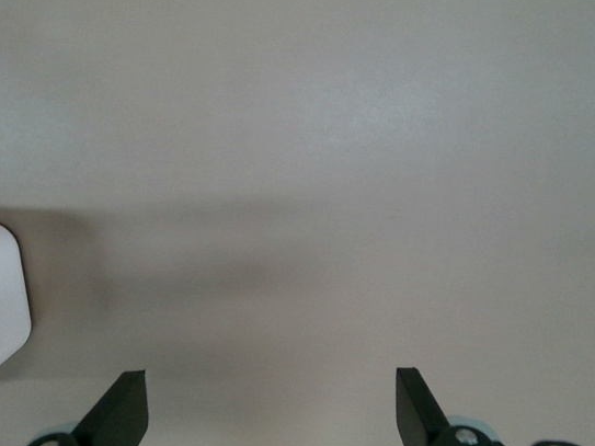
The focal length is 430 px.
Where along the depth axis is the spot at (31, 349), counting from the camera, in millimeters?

approximately 627mm

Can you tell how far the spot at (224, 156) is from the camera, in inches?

approximately 23in

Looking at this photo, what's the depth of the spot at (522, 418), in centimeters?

approximately 63cm

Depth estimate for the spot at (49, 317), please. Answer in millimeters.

approximately 619mm

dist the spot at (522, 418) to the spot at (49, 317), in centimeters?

approximately 72cm

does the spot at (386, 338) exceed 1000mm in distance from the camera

no

